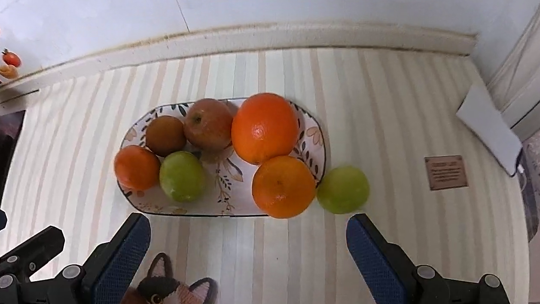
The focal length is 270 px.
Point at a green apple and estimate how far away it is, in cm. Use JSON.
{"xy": [343, 189], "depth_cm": 27.2}
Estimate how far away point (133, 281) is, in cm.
29.9
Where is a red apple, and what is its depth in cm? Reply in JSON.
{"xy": [208, 124], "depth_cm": 30.6}
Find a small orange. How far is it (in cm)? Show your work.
Location: (136, 167)
Endpoints: (134, 192), (138, 145)
Size in pixels = √((138 − 134)² + (192 − 145)²) = 47 px
Actual size ≈ 5.8 cm
Distance = focal length × actual size ÷ size in pixels = 270 × 5.8 ÷ 47 = 33.3 cm
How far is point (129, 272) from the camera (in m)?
0.087
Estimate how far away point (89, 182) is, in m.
0.373
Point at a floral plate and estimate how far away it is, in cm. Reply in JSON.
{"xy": [146, 205], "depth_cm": 32.0}
